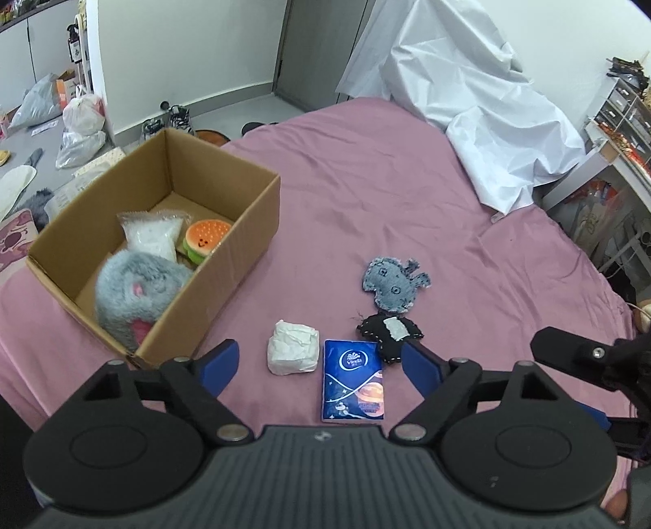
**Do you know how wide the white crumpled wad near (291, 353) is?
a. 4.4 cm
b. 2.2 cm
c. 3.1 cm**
a. 4.4 cm

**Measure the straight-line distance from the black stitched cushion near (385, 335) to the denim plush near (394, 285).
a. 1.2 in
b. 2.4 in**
b. 2.4 in

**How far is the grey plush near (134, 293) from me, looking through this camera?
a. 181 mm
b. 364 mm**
a. 181 mm

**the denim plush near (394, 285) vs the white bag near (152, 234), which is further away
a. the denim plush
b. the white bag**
a. the denim plush

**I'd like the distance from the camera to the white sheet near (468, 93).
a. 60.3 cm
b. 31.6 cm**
a. 60.3 cm

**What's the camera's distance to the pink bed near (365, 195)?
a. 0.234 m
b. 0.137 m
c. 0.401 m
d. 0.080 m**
c. 0.401 m

